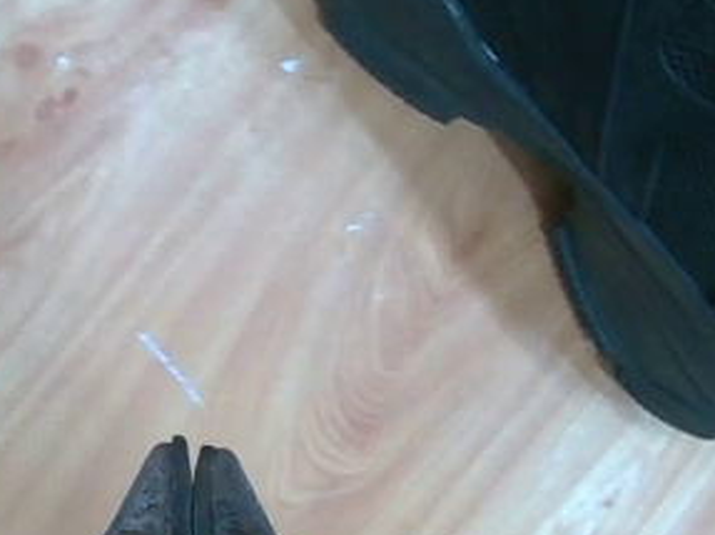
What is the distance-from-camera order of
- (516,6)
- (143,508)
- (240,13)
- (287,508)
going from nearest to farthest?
(143,508) < (516,6) < (240,13) < (287,508)

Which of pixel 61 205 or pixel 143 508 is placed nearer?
pixel 143 508

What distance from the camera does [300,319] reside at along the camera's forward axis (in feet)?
0.818

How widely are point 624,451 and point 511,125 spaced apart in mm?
116

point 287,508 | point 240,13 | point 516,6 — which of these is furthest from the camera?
point 287,508

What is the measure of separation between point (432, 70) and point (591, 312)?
0.083 m

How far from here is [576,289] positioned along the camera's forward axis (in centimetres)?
28.0

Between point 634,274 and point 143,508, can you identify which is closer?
point 143,508

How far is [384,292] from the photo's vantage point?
26.1 centimetres

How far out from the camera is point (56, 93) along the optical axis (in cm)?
21.2

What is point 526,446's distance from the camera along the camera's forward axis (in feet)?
0.958

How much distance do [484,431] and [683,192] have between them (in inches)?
3.50

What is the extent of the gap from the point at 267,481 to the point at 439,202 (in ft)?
0.256

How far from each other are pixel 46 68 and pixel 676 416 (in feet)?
0.604

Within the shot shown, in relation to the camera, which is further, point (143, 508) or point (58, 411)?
point (58, 411)

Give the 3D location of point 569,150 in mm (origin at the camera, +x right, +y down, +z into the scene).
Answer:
(42, -24, 233)

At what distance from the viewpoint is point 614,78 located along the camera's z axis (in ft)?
0.691

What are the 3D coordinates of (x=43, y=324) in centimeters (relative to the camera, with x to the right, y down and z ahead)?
(-6.5, 1.2, 21.7)

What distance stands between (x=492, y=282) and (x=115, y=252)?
100mm

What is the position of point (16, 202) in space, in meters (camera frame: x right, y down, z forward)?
(-0.069, -0.013, 0.211)

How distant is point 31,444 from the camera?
0.219 metres

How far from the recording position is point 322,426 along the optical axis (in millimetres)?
257

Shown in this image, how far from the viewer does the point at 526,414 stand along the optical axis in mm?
290
